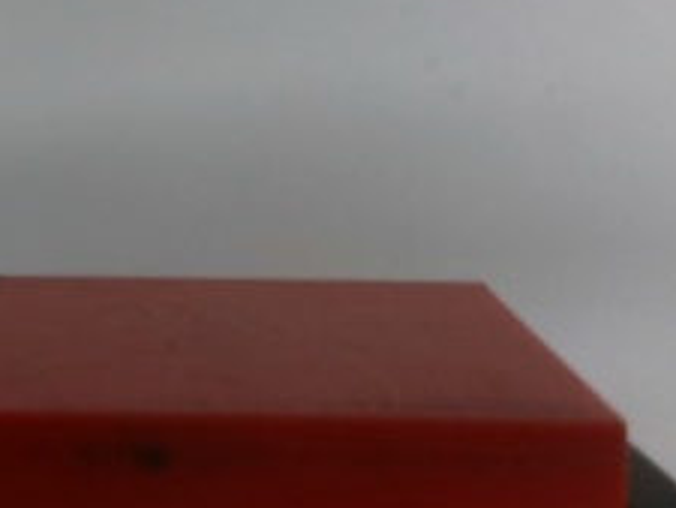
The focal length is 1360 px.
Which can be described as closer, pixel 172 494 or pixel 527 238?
pixel 172 494

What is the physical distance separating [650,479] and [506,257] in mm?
95

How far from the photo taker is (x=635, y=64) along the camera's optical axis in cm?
20.5

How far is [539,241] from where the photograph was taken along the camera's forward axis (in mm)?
208

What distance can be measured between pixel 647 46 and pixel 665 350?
0.045m

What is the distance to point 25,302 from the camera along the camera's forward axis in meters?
0.159

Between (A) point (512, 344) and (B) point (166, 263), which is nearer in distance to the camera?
(A) point (512, 344)

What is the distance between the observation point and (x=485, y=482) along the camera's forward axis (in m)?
0.102

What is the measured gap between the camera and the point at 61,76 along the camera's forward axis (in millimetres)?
201

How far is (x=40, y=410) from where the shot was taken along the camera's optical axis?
3.79 inches

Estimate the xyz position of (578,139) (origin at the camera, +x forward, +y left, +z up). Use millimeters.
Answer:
(206, -35, 17)

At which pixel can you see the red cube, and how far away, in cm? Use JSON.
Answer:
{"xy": [244, 497], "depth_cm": 9.8}

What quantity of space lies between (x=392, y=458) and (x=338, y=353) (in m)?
0.027

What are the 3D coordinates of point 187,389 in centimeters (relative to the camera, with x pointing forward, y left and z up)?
(10.6, 1.2, -1.1)

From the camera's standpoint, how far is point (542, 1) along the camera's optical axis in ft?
0.666

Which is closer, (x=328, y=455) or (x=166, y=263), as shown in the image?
(x=328, y=455)

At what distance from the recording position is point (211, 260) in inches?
8.14
